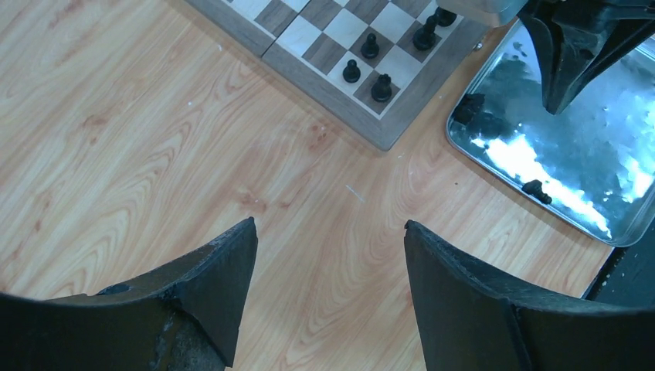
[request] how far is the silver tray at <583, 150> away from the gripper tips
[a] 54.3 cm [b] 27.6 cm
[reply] [b] 27.6 cm
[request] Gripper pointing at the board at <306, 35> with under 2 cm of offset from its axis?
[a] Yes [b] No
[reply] [b] No
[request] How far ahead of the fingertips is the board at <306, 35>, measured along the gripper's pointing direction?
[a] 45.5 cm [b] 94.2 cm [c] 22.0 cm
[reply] [c] 22.0 cm
